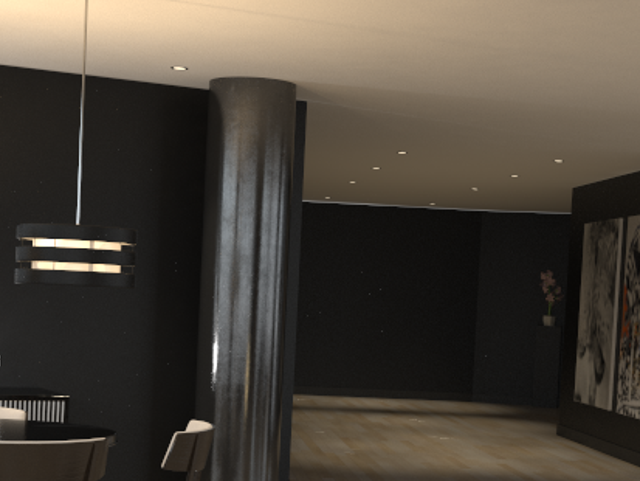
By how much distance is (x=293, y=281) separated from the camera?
30.7 feet

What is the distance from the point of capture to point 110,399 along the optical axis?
8713 millimetres

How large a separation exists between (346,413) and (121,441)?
8.07 metres

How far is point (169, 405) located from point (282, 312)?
1.02 metres

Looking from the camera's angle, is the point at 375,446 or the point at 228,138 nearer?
the point at 228,138

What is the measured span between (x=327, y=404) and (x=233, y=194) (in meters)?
9.76

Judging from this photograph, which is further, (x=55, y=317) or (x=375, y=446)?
(x=375, y=446)

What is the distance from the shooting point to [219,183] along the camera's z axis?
8.53 meters

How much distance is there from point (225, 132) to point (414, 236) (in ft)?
36.9

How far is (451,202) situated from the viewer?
18.4 metres

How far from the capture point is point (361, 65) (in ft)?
26.0

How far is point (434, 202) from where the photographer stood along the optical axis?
18.5m

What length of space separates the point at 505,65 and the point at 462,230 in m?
12.0

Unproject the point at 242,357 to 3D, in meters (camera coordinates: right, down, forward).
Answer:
(-0.48, 0.73, 8.42)

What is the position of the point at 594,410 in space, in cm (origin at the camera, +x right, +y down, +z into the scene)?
(279, 173, 1391)

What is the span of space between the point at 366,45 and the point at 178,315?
8.28 feet

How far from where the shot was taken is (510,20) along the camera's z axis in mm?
6504

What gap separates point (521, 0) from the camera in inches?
239

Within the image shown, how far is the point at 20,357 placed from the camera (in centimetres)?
845

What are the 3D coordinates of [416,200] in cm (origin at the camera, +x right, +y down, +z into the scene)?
(128, -51, 1840)
